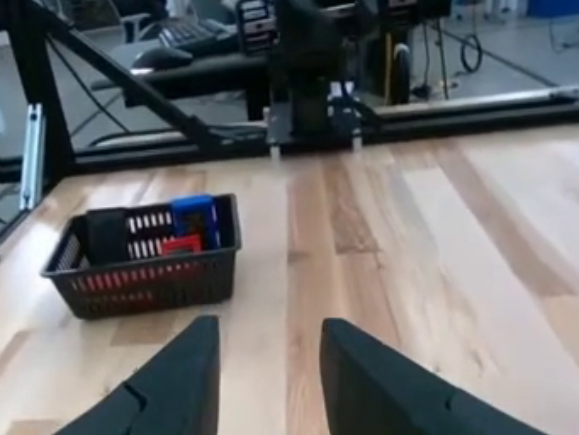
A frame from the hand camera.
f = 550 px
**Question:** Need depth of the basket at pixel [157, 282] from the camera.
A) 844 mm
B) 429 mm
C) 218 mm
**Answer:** B)

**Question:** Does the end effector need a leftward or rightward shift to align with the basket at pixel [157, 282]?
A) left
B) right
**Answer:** A)

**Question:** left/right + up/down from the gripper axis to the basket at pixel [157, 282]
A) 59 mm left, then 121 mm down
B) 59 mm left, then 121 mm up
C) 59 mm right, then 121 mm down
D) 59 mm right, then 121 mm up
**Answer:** A)

